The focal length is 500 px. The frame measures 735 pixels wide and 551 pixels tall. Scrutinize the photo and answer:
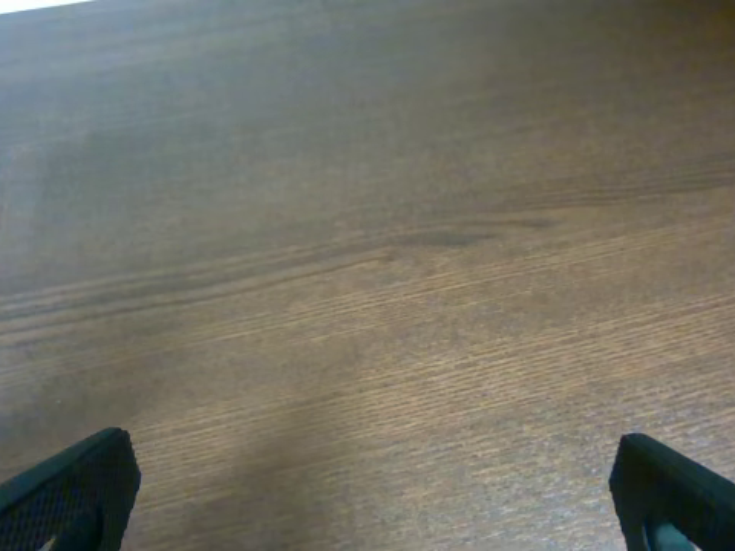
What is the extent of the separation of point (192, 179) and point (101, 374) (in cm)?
14.2

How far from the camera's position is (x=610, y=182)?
31.4 cm

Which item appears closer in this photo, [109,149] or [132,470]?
[132,470]

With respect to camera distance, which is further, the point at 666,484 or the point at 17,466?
the point at 17,466

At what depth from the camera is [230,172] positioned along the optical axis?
336 mm

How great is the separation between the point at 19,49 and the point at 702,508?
0.584 metres

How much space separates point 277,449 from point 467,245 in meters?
0.151

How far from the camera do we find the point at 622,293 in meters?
0.262

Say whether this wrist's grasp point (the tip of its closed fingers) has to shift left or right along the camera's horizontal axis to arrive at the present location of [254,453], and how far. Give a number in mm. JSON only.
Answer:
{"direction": "left", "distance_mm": 51}

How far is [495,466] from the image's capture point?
0.211 m

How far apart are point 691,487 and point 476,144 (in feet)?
0.977

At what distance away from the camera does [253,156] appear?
34.4 centimetres

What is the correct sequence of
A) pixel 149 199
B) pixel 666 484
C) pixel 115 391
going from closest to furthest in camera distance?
pixel 666 484 < pixel 115 391 < pixel 149 199

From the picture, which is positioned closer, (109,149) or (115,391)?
(115,391)

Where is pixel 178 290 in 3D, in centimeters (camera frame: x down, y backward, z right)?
(0.8, -27.6, -10.5)

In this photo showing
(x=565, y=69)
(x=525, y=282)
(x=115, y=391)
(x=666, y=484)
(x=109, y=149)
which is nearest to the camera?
(x=666, y=484)

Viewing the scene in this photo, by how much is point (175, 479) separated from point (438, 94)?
315 mm

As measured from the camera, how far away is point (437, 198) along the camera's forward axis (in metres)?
0.312

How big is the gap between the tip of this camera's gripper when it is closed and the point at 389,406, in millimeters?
138

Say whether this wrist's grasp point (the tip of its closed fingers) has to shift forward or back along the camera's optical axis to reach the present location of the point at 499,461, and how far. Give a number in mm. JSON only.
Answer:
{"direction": "forward", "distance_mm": 118}

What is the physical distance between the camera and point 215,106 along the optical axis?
0.384 meters

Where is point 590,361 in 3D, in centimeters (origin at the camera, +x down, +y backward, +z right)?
(4.2, -23.9, 10.8)

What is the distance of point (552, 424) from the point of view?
0.221 meters

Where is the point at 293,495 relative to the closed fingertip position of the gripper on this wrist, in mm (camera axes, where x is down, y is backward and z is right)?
(57, -113, -32)

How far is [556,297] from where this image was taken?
262 millimetres

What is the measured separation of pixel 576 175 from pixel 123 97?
0.350 m

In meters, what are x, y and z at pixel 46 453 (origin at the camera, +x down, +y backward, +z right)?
(0.080, -0.223, -0.144)
